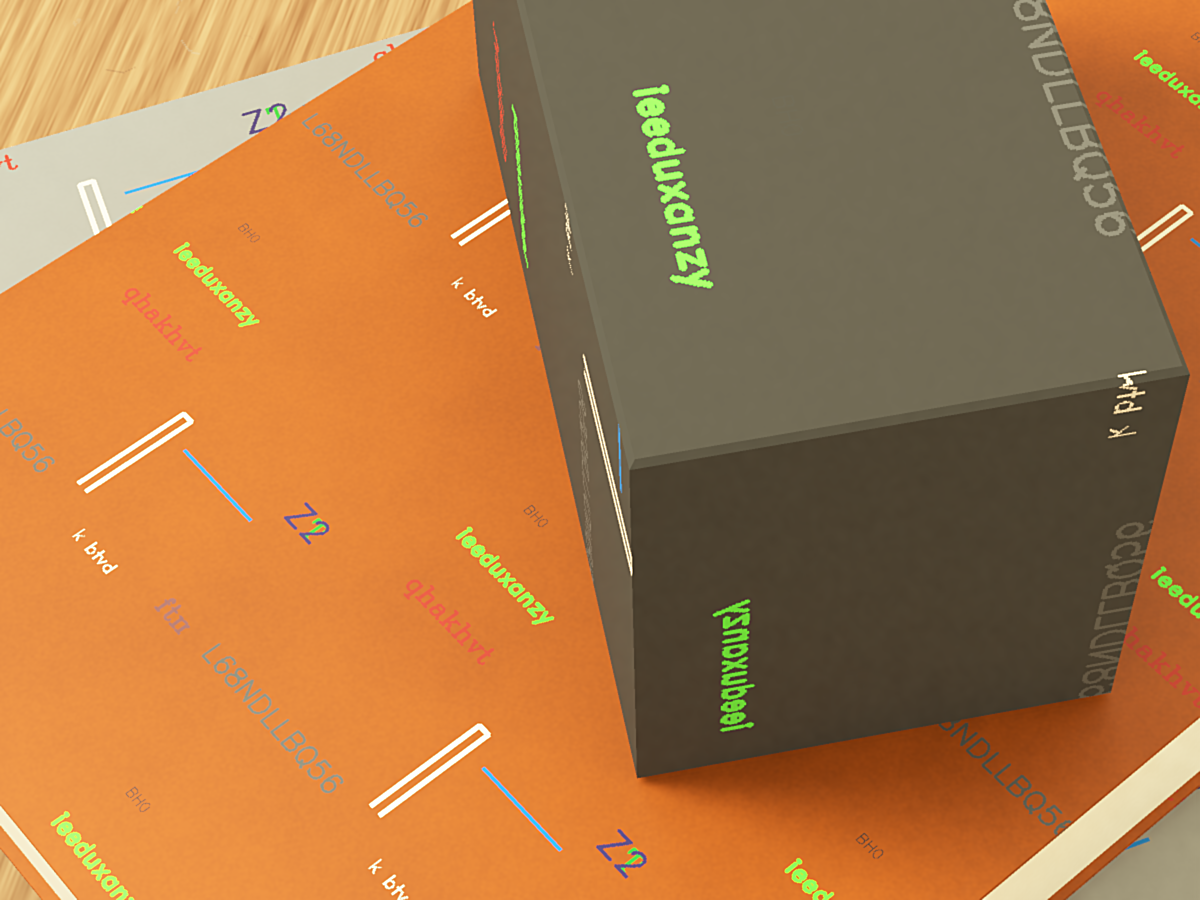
How much greater is the camera distance to the surface at x=517, y=513 than to the surface at x=767, y=375 in mm?
By about 79 millimeters.
What is the true 3D distance from the surface at x=1020, y=105 to the box at x=833, y=357 in mm?
Roughly 45 millimeters in a straight line.
What's the spatial distance between the surface at x=813, y=80 and the surface at x=884, y=423 in mm?
About 52 millimeters.
Let me know the depth of the box at x=833, y=357. Report lengths in mm.
I'd say 329 millimeters.
Which is farther away in this picture, the surface at x=108, y=449 or the surface at x=1020, y=105?
The surface at x=108, y=449, I'd say.
Distance of the surface at x=813, y=80 from the lens in mm?
Roughly 353 millimeters from the viewpoint.
So how far away from us is the surface at x=884, y=423 in this picture in mm?
Maybe 324 millimeters.
Say the depth of the surface at x=908, y=682. Report lengths in mm.
I'd estimate 374 millimeters.
